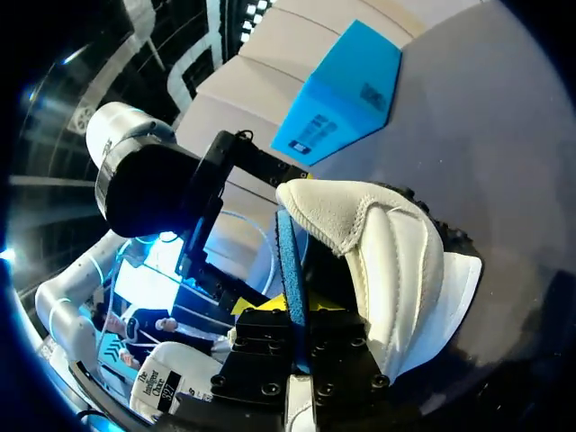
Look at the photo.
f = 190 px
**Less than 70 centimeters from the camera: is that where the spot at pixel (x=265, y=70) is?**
no

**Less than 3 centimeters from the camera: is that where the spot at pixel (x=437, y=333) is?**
no

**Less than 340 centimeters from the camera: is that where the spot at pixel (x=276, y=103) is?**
yes

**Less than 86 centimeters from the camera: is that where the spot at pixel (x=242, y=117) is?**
no

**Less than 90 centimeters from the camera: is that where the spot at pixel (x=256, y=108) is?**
no

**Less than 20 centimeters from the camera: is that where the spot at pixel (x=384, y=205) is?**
yes

